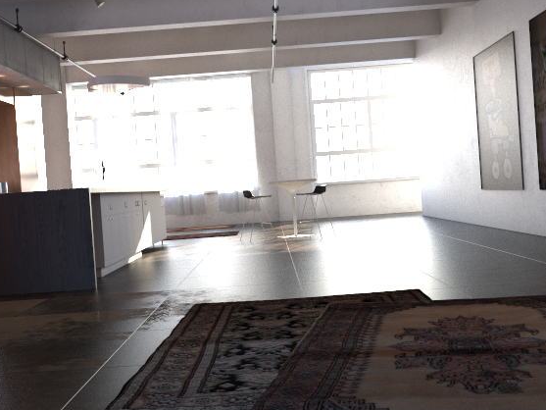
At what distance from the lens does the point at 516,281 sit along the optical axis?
6610 millimetres

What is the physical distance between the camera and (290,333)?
4.84m

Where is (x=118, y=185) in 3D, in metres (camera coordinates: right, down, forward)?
(-3.89, -0.48, 21.66)

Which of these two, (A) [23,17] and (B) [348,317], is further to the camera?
(A) [23,17]

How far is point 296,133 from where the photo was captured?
2186 cm

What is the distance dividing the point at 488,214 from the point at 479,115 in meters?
1.56

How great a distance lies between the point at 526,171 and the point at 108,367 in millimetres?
8401

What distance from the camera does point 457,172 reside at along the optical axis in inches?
618

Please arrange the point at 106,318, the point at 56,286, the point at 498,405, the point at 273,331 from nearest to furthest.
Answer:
the point at 498,405 < the point at 273,331 < the point at 106,318 < the point at 56,286

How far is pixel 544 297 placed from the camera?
5.56 m

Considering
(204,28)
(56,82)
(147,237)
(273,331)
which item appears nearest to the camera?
(273,331)

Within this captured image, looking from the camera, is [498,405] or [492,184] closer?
[498,405]

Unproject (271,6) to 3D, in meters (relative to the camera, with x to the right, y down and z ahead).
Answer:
(-0.04, -3.05, 13.34)

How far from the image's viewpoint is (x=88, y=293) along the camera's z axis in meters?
7.77

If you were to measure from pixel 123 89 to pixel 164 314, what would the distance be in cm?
896

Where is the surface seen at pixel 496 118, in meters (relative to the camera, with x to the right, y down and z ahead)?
(3.26, -1.27, 12.78)

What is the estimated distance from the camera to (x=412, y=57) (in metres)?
19.1

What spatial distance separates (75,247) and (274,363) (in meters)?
4.54

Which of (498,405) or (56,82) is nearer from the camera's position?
(498,405)

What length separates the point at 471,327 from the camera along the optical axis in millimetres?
4628

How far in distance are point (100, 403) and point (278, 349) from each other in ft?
3.55

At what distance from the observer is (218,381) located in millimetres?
3722

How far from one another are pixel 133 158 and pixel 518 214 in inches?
479
